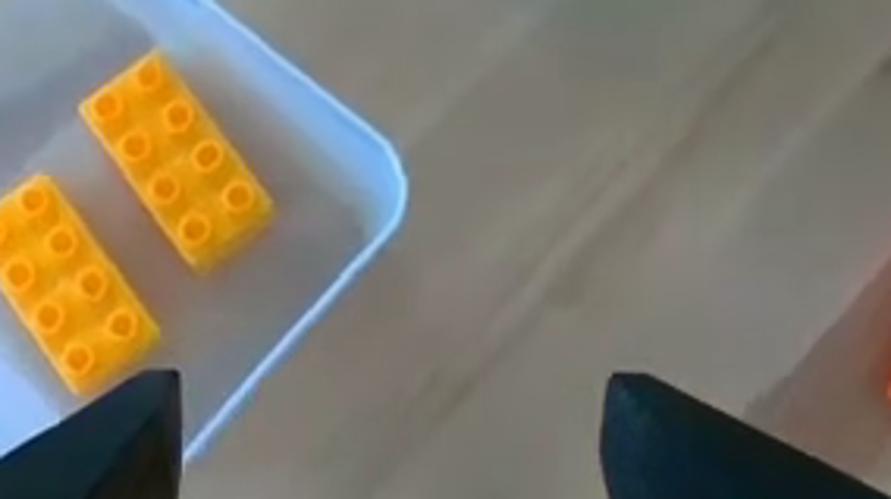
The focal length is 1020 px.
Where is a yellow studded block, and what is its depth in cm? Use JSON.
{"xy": [54, 274], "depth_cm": 31.1}
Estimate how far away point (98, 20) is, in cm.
34.9
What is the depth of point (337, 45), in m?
0.34
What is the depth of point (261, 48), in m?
0.28
